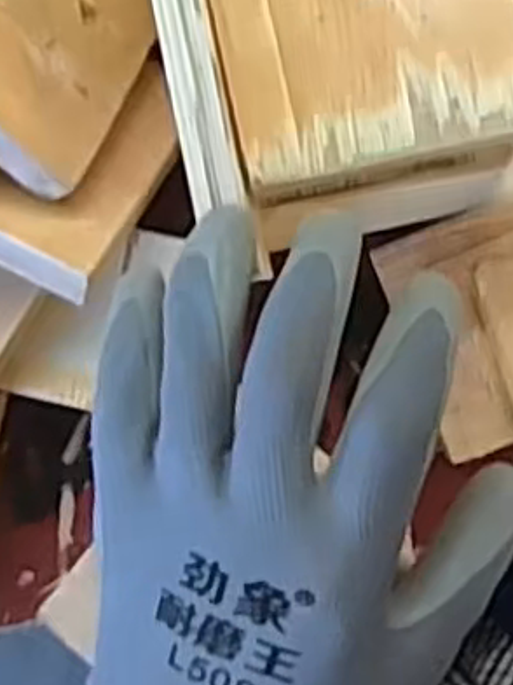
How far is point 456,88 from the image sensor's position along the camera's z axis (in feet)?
1.068

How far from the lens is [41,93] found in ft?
1.131

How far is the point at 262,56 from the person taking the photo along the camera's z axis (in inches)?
12.94

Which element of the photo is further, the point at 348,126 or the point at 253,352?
the point at 348,126

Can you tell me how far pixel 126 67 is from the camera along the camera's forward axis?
1.212 ft

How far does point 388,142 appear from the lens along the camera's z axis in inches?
12.95

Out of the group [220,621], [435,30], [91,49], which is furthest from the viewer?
[91,49]

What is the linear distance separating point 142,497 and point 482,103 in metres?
0.155

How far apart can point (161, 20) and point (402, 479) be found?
150 millimetres

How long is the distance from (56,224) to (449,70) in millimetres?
135

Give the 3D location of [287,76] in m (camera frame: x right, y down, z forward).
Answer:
(0.009, -0.081, 0.329)

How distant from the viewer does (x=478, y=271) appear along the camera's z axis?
38.6 cm

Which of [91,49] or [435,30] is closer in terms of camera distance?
[435,30]

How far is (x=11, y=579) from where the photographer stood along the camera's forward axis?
0.425m

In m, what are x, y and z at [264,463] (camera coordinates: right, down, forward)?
(0.002, 0.033, 0.292)

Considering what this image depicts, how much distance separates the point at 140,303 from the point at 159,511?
61mm

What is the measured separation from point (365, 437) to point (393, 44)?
0.400ft

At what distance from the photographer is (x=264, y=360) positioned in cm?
29.5

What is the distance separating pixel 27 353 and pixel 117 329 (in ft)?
0.303

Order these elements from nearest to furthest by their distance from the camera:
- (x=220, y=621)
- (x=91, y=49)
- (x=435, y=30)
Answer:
(x=220, y=621), (x=435, y=30), (x=91, y=49)

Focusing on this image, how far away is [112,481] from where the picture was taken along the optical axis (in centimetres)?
31.9

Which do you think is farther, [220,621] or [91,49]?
[91,49]

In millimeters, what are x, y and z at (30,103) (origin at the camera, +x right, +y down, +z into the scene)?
(-71, -75, 342)
